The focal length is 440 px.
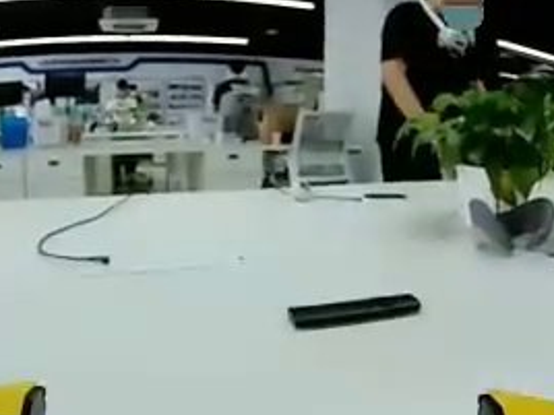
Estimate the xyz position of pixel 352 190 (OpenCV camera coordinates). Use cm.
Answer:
(21.4, -4.5, 123.0)

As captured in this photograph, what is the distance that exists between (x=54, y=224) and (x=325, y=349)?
653 millimetres

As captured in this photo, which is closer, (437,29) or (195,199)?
(195,199)

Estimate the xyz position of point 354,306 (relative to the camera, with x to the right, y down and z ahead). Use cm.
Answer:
(8.6, 11.0, 47.1)

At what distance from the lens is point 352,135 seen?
323.4 cm

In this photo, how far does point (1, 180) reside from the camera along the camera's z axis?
2244mm

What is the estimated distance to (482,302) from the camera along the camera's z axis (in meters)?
0.490

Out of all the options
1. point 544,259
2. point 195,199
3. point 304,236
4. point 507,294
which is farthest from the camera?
point 195,199

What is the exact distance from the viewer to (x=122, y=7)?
14.985ft

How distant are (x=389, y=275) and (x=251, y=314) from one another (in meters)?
0.223

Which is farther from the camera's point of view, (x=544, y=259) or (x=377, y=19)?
(x=377, y=19)

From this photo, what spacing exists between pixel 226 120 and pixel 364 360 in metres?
3.235

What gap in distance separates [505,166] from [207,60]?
4.843m

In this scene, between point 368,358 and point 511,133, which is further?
point 511,133

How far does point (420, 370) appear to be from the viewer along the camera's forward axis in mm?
359

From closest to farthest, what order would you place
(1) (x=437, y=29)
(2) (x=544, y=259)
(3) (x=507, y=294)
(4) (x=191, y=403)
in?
1. (4) (x=191, y=403)
2. (3) (x=507, y=294)
3. (2) (x=544, y=259)
4. (1) (x=437, y=29)

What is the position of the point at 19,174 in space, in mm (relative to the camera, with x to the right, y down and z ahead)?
(-1535, -176, 2285)

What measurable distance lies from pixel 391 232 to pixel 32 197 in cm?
226.6

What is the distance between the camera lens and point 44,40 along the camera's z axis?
458.1 cm

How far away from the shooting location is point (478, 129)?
0.744 meters

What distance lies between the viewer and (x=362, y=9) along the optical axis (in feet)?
10.552

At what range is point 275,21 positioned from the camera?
4.979 m

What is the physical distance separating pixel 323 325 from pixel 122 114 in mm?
4363
